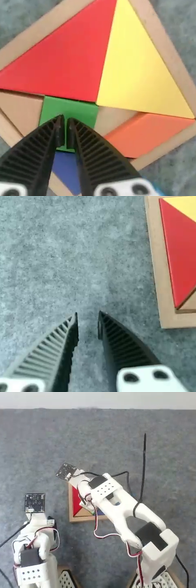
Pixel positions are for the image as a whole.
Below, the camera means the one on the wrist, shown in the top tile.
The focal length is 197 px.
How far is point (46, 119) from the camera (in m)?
0.124
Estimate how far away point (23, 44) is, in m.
0.113
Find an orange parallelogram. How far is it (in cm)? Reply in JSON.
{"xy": [146, 133], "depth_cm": 13.4}
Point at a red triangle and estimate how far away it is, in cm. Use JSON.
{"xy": [63, 60], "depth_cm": 11.6}
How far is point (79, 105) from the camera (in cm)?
12.4
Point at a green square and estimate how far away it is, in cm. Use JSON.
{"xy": [70, 111], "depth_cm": 12.4}
